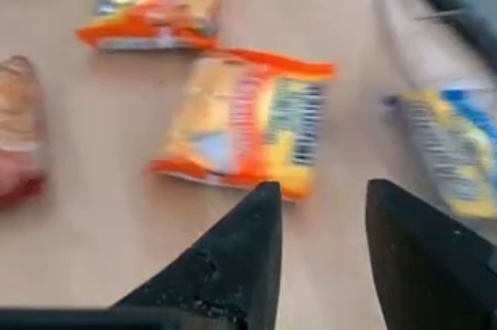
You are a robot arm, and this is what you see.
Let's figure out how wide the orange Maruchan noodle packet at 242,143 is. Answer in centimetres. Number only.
9.7
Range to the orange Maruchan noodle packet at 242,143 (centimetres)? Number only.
35.4
